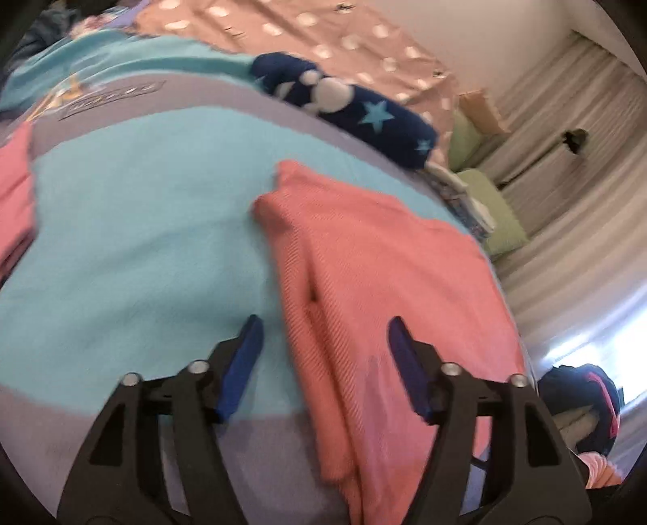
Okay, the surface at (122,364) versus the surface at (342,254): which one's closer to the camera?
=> The surface at (122,364).
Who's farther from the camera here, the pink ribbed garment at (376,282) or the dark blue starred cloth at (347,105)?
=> The dark blue starred cloth.
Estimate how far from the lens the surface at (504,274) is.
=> 1.187 m.
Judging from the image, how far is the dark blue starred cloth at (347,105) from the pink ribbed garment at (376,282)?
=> 0.313 m.
